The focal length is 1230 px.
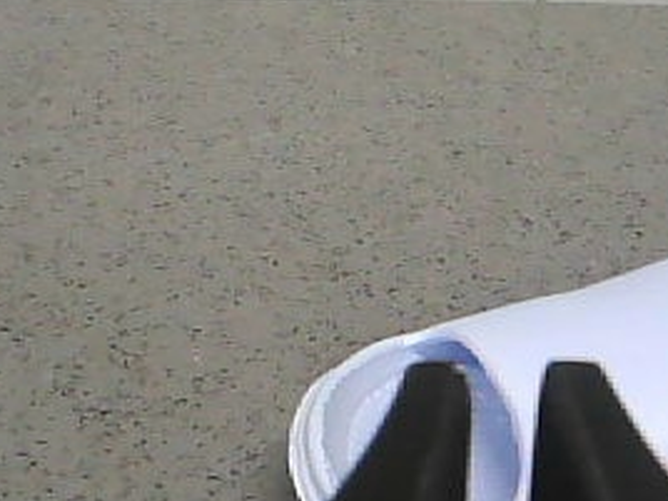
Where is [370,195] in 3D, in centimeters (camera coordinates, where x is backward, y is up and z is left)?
(-46.3, 2.0, -1.3)

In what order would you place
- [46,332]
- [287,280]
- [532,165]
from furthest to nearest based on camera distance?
[532,165], [287,280], [46,332]

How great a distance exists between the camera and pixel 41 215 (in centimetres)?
43.6

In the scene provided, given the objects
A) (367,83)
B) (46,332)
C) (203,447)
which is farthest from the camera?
(367,83)

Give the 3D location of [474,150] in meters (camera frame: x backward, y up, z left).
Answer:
(-0.498, 0.040, -0.057)

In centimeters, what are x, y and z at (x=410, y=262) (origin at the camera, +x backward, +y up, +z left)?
(-42.9, -0.4, -2.6)

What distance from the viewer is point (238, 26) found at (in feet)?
1.890

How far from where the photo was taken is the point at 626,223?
46.1 cm

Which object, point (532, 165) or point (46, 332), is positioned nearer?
point (46, 332)

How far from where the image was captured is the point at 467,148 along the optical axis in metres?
0.497

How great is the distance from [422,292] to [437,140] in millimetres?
106

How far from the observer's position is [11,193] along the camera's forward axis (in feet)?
1.465

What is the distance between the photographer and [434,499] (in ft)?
0.292

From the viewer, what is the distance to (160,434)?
1.160 ft

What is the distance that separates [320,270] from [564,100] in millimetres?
177

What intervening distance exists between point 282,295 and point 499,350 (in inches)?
4.36

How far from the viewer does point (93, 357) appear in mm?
378

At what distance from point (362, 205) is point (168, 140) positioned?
8.3cm

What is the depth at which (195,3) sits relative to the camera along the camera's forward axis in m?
0.593

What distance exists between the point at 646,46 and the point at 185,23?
0.228 meters

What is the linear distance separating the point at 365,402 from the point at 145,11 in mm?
317

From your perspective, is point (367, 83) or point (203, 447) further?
point (367, 83)
